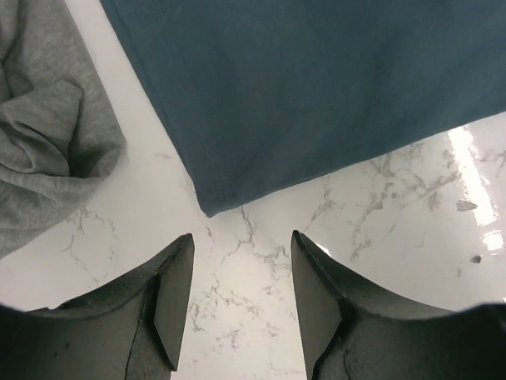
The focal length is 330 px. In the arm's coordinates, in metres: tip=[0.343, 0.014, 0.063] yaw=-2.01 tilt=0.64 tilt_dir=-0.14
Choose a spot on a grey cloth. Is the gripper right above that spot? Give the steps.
Grey cloth: pixel (48, 137)
Spot straight below the gripper: (261, 208)
Gap right in the picture ≈ -0.117 m
Gap up in the picture ≈ 0.044 m
Picture right, in the arm's axes = (cos(yaw), sin(yaw)) = (cos(-2.01), sin(-2.01)) = (-0.425, -0.905)
Picture up, in the arm's axes = (-sin(yaw), cos(yaw)) = (0.905, -0.425)
Move = gap right × picture right + gap up × picture up = -0.117 × (-0.425, -0.905) + 0.044 × (0.905, -0.425) = (0.090, 0.087) m
Goal = tip + move = (0.343, 0.014) + (0.090, 0.087) = (0.433, 0.101) m
Length of the move = √(0.090² + 0.087²) = 0.125 m
Lined up (within 0.02 m)? 0.125 ≥ 0.02, so no
